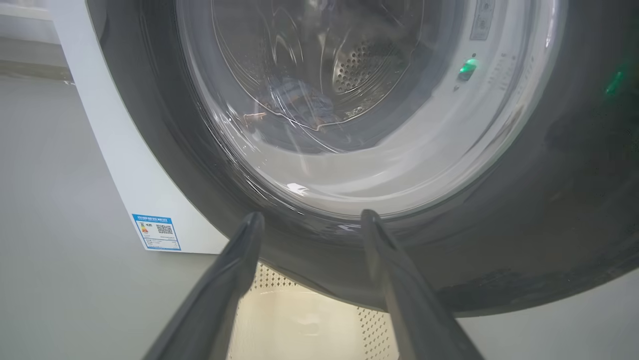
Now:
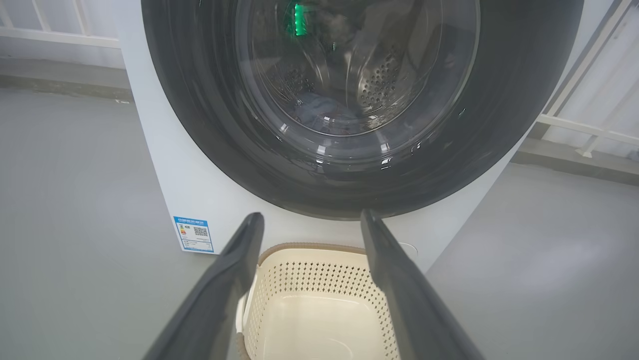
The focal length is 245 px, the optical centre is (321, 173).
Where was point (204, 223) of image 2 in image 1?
[168, 220]
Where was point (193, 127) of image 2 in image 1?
[145, 113]
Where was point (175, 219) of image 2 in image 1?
[135, 217]
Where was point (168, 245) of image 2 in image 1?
[129, 244]
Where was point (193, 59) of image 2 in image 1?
[140, 31]
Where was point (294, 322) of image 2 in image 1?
[270, 319]
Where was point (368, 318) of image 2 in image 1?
[346, 309]
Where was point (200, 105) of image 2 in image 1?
[153, 88]
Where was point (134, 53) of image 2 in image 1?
[67, 24]
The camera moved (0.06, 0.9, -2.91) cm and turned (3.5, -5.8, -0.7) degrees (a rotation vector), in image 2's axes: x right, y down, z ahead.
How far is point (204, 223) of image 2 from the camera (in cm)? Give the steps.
Same point in image 1: (168, 220)
Lens distortion: small
With the camera's turn undone = (168, 220) rotated by (-3.5, 5.8, 0.7) degrees = (198, 231)
Disparity in y = 231 - 223 = 8 px, too small to triangulate
Depth by eye ≈ 47.2 cm
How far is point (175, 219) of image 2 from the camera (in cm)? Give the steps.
Same point in image 1: (135, 217)
Lens distortion: small
With the camera's turn undone = (135, 217) rotated by (-3.5, 5.8, 0.7) degrees = (169, 227)
Disparity in y = 227 - 219 = 8 px, too small to triangulate
Depth by eye ≈ 46.6 cm
